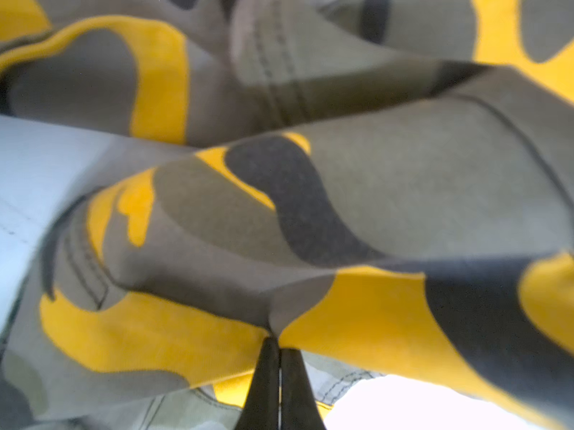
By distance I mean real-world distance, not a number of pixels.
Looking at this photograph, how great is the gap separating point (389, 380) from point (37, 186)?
20.2 centimetres

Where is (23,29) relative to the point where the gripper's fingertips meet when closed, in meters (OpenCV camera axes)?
(-0.086, -0.110, -0.015)

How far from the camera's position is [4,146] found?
0.090 metres

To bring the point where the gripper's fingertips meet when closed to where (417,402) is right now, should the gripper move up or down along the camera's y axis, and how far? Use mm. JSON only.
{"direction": "down", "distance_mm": 59}

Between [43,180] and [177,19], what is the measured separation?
8.1 cm

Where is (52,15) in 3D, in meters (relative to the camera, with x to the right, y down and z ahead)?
(-0.079, -0.063, 0.079)

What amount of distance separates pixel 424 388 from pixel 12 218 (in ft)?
0.759

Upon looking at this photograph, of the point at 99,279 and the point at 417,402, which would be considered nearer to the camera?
the point at 99,279

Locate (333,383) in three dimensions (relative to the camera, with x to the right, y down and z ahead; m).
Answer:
(0.027, 0.093, 0.143)

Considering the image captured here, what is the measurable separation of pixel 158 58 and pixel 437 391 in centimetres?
21.7

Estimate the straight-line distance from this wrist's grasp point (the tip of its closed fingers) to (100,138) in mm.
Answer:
106

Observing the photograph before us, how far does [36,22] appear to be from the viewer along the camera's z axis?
79 millimetres

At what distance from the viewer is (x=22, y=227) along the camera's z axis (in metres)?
0.101

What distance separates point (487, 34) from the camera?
3.41 inches

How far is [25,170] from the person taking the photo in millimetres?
94

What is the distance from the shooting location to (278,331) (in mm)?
88

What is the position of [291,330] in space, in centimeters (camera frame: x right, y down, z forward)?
(0.2, 3.9, 8.7)

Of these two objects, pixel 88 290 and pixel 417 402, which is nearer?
pixel 88 290

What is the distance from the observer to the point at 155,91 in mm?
87

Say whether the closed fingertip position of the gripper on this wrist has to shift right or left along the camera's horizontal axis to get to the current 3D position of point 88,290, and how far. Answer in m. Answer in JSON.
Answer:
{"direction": "left", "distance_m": 0.072}

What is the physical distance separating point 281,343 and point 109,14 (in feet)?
0.402

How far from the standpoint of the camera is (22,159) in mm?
93

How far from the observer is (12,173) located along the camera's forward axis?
9.4 cm
